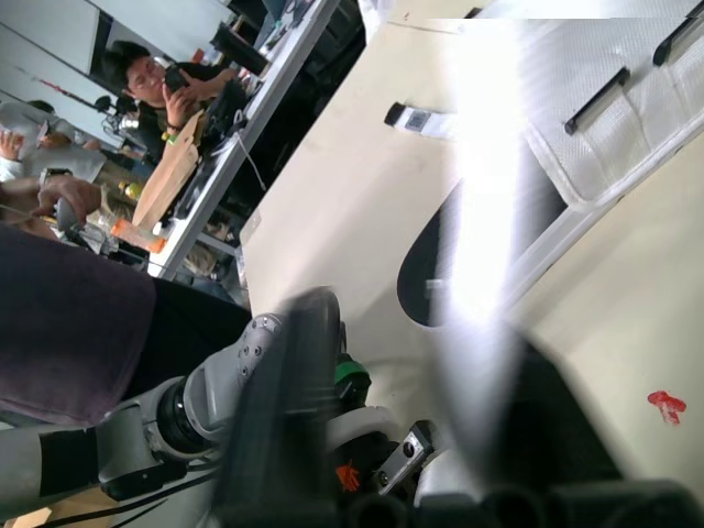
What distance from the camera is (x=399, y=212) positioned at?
13.97 inches

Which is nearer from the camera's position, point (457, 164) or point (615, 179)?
point (615, 179)

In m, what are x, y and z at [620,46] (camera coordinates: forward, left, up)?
(0.222, -0.140, 0.114)

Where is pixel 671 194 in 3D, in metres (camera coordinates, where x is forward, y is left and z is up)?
(0.180, -0.135, 0.030)

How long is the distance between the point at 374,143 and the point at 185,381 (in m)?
0.30

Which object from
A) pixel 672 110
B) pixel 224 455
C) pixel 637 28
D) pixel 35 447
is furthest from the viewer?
pixel 35 447

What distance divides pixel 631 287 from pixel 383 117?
349 mm

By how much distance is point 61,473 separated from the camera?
307 mm

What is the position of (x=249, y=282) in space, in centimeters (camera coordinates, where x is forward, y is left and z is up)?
(59.2, 14.3, -2.3)

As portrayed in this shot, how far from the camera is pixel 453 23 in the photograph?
0.43 m

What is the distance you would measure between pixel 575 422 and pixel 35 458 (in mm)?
367

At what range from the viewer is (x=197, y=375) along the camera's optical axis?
29.5 cm

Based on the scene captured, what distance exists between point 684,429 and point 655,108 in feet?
0.38

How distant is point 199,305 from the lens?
2.749ft

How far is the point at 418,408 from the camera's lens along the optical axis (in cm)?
25.7

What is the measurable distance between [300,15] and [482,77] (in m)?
1.26

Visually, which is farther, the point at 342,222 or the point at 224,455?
the point at 342,222

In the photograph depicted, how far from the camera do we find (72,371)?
2.221ft

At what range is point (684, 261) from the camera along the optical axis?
0.546 ft

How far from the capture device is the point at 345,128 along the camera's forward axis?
549 millimetres

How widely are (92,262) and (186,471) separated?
574 millimetres

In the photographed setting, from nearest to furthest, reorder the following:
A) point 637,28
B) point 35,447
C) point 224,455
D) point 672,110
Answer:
1. point 224,455
2. point 672,110
3. point 637,28
4. point 35,447
